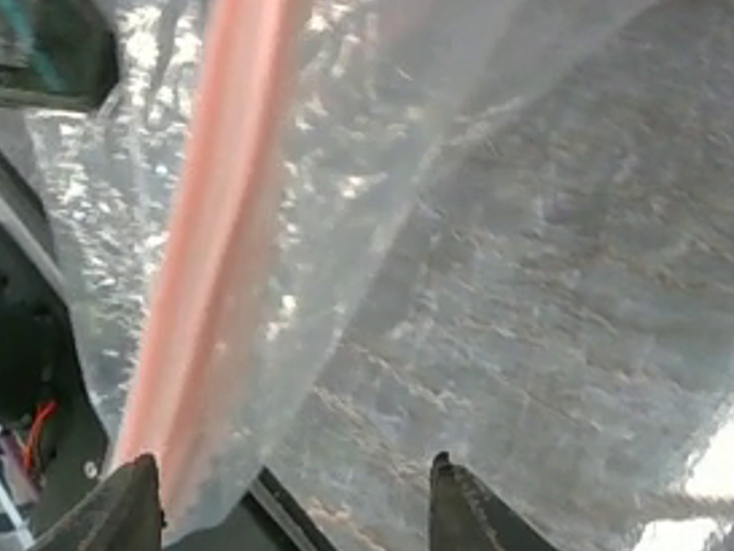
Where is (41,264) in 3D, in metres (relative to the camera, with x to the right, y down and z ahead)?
(-0.175, -0.006, 0.557)

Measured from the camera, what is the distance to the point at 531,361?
360 millimetres

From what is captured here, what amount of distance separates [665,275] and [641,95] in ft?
0.196

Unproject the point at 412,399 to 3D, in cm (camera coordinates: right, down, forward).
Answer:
(1.7, 4.6, 39.0)

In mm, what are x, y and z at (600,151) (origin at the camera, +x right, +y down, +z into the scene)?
(76, -40, 353)

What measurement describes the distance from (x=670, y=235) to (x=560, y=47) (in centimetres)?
7.9

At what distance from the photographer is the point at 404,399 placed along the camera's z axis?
392mm

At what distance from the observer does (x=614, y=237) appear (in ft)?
1.135

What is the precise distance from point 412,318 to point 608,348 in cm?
8.1

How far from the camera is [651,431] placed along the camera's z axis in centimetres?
32.9

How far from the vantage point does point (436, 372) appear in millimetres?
384

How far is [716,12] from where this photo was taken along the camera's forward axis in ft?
1.098

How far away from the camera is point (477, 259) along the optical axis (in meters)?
0.379

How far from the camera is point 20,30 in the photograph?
170 mm

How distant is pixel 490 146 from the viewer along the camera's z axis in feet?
1.256
